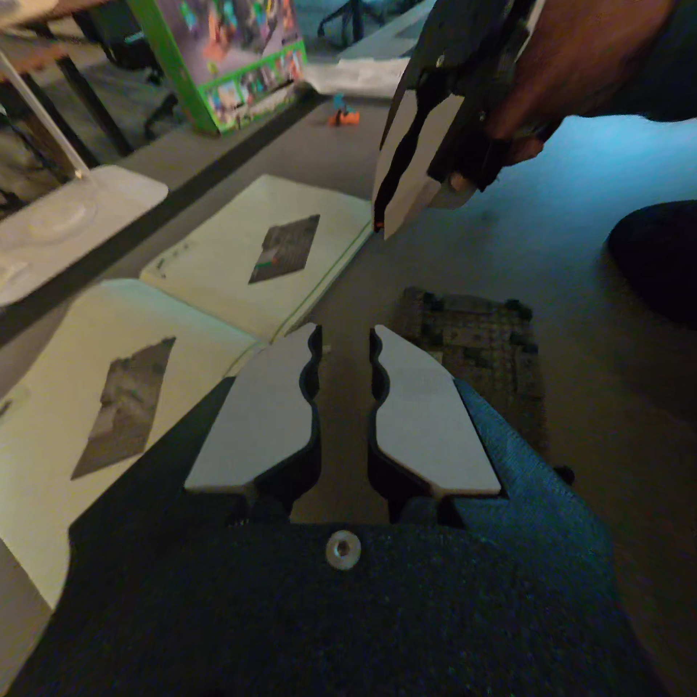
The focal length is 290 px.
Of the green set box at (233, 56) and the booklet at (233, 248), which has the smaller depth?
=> the booklet
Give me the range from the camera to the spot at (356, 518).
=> about 6.7 in
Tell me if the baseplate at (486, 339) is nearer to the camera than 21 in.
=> yes
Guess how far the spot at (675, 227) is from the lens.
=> about 9.2 in
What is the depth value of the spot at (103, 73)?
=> about 119.7 in
